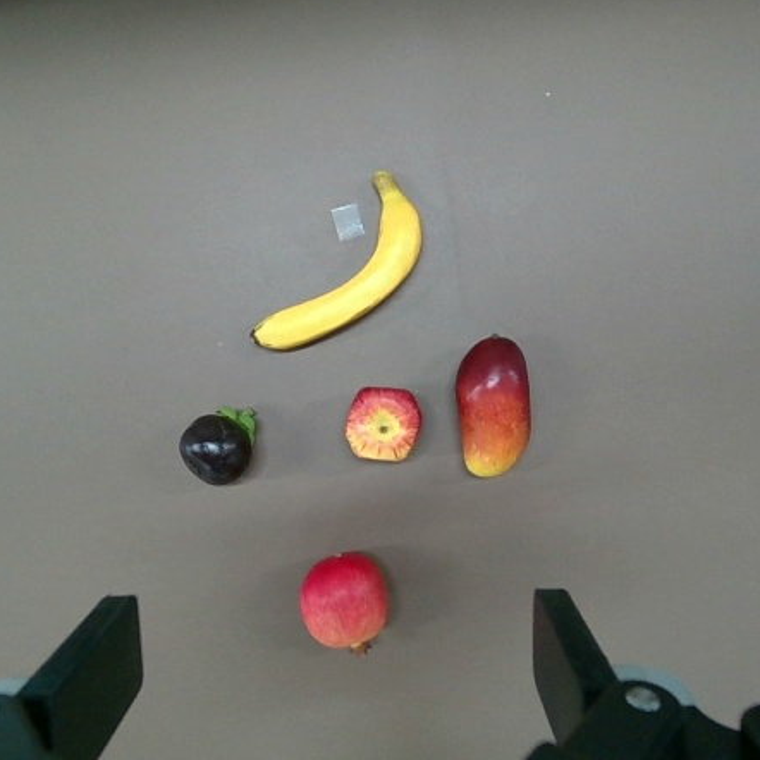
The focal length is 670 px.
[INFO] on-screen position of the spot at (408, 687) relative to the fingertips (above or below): Below
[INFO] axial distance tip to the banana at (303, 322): 41.8 centimetres
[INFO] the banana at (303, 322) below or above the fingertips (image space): Above
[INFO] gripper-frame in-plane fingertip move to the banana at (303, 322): Left 6.0 centimetres and up 5.4 centimetres
